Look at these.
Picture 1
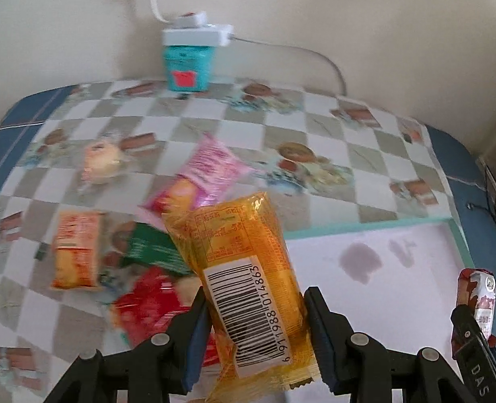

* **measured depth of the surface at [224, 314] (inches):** 3.7
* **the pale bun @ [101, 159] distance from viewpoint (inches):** 10.1
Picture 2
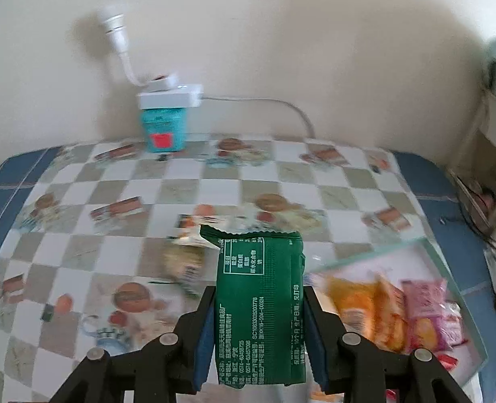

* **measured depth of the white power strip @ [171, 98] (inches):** 15.5
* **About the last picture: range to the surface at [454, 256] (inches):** 12.8
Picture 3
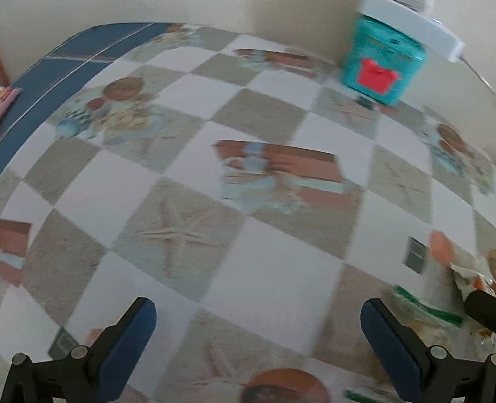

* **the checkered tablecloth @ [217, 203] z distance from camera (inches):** 6.1
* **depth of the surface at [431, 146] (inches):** 8.5
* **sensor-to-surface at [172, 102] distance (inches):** 8.1
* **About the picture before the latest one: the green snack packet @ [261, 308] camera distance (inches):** 3.8
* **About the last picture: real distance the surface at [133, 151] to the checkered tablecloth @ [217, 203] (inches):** 3.2
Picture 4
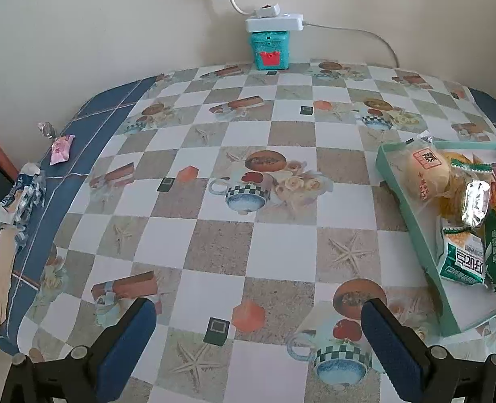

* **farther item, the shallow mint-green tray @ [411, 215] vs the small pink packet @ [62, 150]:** small pink packet
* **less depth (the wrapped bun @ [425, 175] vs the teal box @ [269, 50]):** wrapped bun
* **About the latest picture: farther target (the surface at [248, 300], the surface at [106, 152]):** surface at [106, 152]
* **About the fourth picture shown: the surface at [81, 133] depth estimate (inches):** 19.3
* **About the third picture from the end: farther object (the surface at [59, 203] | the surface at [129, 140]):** surface at [129, 140]
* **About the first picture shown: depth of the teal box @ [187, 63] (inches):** 14.3
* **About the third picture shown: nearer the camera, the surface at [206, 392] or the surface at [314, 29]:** surface at [206, 392]
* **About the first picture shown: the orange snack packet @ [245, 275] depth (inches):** 3.9
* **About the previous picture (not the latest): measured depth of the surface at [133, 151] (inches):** 6.8
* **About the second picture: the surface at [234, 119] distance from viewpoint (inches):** 19.6
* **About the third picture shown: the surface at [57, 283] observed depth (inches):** 4.6
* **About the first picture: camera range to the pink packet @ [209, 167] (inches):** 8.6
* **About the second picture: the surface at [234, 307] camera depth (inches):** 3.8
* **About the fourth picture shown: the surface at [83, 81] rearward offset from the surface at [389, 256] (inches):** 15.2
